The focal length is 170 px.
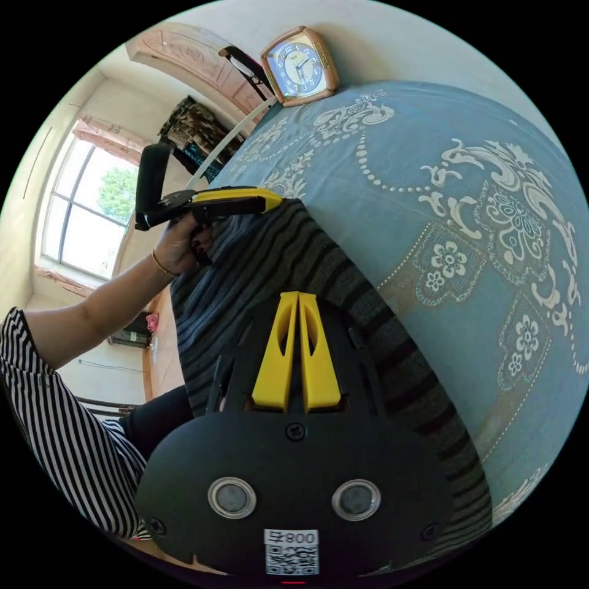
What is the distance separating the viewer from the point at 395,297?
16.2 centimetres

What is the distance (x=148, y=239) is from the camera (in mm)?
2349

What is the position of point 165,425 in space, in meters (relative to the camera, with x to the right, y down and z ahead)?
(-0.320, 0.305, 0.275)

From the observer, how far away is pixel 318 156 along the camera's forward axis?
29.2cm

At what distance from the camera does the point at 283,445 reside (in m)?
0.041

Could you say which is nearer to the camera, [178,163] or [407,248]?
[407,248]

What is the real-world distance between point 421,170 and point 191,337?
48.8 centimetres

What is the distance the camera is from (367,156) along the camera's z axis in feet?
0.721

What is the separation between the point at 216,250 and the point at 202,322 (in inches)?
5.95

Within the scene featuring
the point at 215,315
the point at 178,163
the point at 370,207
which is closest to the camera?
the point at 370,207

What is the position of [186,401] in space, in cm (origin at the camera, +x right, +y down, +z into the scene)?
(-27.2, 25.1, 33.0)

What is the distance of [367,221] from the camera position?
0.198 metres

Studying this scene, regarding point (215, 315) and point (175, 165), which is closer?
point (215, 315)

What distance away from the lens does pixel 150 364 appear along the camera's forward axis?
8.938ft

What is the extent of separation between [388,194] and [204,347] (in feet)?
1.269

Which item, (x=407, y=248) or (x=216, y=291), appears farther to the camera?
(x=216, y=291)

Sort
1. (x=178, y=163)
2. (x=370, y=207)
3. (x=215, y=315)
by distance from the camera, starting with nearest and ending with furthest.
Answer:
(x=370, y=207) < (x=215, y=315) < (x=178, y=163)

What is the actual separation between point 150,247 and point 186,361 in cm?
348.4

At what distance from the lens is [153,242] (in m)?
2.437

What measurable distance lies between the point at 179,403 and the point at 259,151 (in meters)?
0.828

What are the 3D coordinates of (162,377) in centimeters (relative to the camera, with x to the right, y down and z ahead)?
(-216.3, 125.6, 211.0)

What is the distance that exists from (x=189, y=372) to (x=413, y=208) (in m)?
0.451

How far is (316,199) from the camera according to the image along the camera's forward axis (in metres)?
0.260
